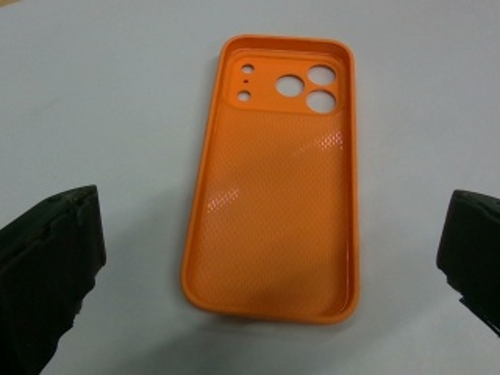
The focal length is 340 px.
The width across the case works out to 0.076 m.
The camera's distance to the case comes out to 0.170 m.
